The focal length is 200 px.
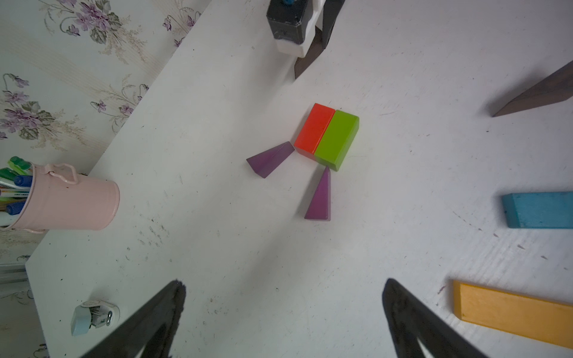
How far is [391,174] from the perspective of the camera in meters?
0.23

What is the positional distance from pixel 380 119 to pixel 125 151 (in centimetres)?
46.9

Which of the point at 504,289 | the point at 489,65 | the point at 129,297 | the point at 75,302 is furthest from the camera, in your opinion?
the point at 75,302

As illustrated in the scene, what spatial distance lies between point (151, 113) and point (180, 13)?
8.67 inches

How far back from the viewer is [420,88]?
24.5 centimetres

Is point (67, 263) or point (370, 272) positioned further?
point (67, 263)

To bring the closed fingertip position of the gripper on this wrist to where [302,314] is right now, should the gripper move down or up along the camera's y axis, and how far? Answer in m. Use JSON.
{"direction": "down", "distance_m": 0.099}

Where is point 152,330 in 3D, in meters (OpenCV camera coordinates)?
(-0.048, 0.054, 0.074)

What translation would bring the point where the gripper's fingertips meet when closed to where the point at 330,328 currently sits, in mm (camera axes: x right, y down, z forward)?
(51, 104, 123)

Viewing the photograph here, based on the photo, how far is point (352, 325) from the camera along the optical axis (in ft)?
0.70

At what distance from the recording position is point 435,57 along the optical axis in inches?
9.77

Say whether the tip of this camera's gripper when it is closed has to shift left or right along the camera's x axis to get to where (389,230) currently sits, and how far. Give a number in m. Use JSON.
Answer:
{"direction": "right", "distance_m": 0.117}

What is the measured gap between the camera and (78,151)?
1.376 ft

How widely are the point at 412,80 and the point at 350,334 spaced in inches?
11.23

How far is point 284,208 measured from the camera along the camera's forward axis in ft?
0.88

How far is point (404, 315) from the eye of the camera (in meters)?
0.08

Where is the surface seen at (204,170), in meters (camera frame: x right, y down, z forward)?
(-0.128, -0.009, 0.329)

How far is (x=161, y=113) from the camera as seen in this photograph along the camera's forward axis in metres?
0.40

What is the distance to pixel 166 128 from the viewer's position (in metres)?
0.39

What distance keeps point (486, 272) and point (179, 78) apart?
0.53 metres

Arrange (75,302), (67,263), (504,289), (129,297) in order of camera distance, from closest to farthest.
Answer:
(504,289) → (129,297) → (75,302) → (67,263)

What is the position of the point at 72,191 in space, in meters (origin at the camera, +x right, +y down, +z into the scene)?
(-0.334, 0.024, 0.320)

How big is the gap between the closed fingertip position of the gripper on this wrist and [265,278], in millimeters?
176

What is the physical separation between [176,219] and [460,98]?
413 mm

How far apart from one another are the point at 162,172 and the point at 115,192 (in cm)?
10.9

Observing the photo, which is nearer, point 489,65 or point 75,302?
point 489,65

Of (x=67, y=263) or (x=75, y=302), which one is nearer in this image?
(x=75, y=302)
